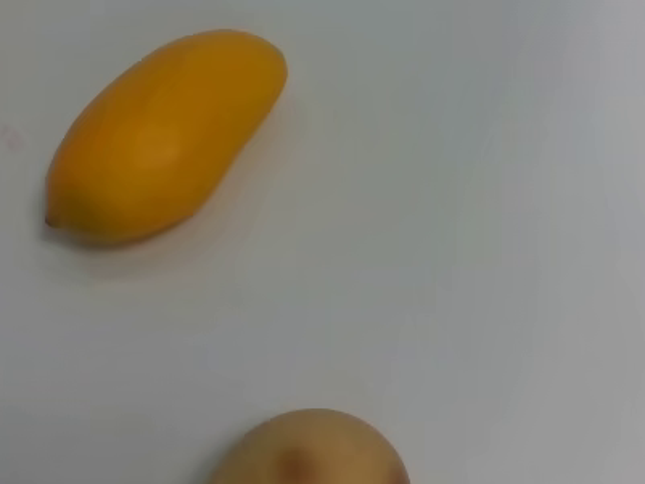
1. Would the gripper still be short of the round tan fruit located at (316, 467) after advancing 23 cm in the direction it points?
no
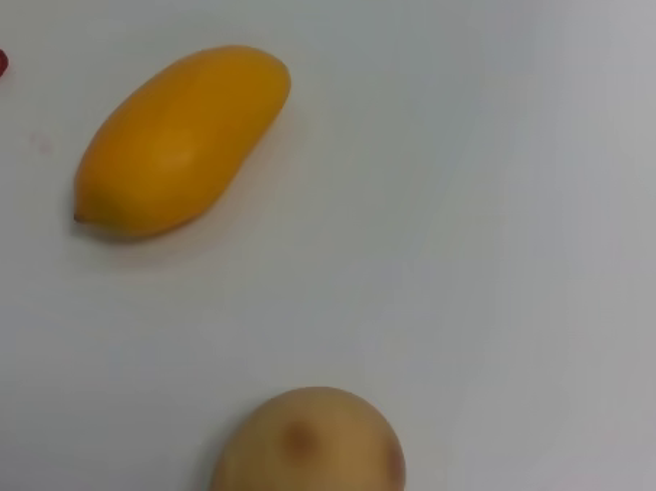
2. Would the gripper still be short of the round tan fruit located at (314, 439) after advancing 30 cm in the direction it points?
no
